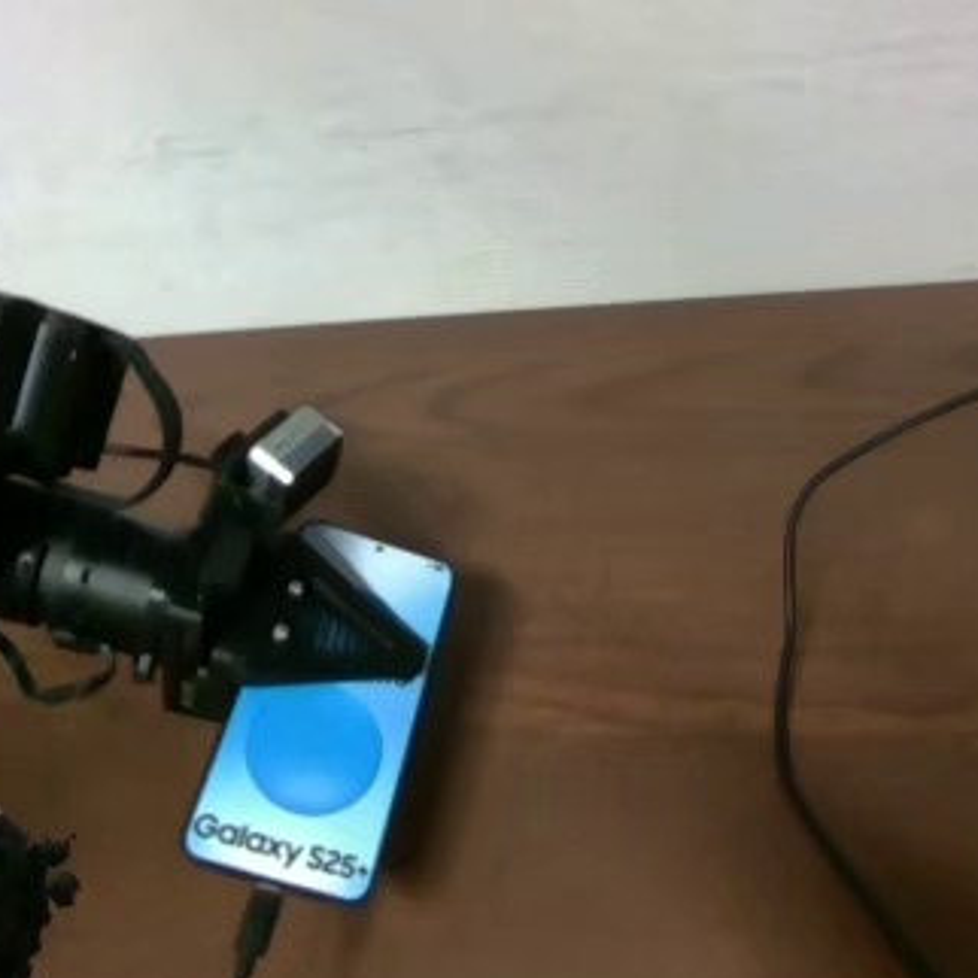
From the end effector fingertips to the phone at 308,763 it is 0.317 meters.
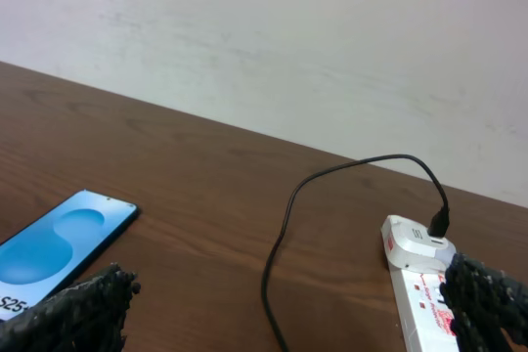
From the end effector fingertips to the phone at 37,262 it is 0.276 meters.
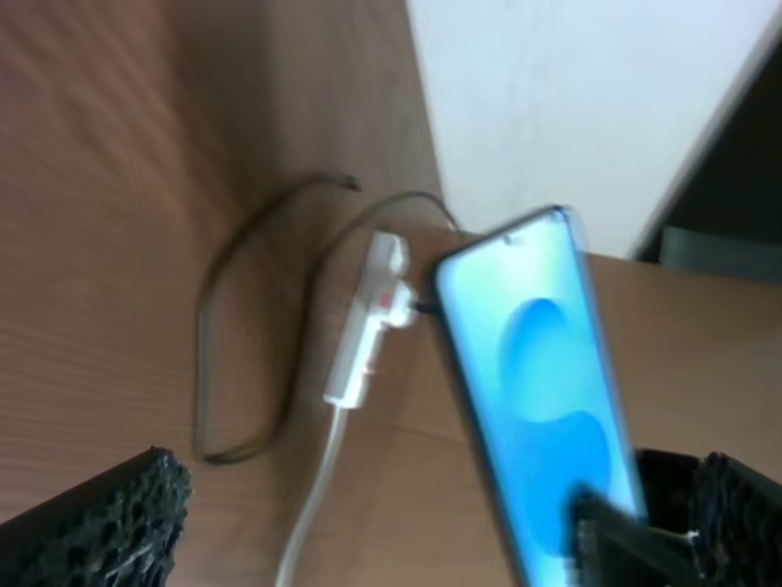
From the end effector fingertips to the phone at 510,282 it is 0.101 meters.
